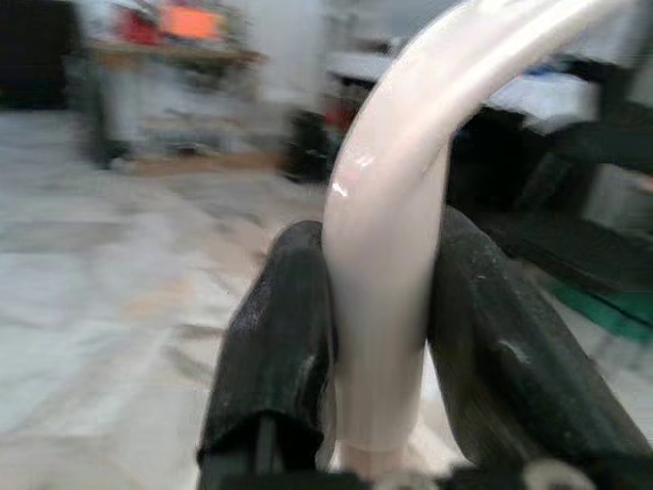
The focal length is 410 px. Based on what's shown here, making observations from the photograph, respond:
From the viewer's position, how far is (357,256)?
69 millimetres

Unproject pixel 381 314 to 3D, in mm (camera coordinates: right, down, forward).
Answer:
(9, 13, 73)

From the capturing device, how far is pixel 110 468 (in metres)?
0.851

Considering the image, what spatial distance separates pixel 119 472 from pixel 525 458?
988mm

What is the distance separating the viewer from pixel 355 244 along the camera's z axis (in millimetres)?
68

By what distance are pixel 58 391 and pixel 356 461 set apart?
1.155m

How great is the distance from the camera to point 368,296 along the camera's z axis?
7.1cm

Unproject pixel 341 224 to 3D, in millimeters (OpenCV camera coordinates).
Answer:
(2, -3, 69)

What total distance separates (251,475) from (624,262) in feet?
3.608

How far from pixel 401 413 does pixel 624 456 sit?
41mm

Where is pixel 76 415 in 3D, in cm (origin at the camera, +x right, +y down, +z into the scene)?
(-57.4, 40.3, 94.1)

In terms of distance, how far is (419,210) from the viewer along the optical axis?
0.215 feet

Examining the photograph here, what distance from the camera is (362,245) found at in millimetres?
67

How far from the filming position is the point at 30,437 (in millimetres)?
897

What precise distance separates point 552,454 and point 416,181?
6.3 centimetres

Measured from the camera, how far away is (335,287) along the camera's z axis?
0.241 feet

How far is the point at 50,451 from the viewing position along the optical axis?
0.874m
